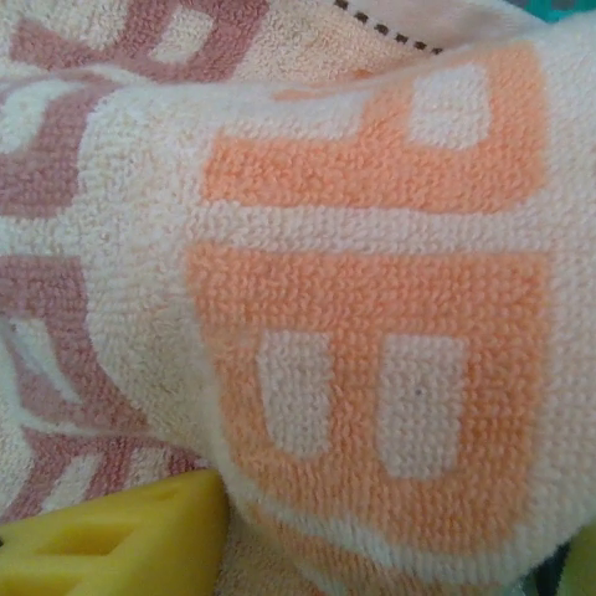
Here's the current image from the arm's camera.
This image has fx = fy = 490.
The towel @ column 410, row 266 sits 51 millimeters from the gripper's fingertips.
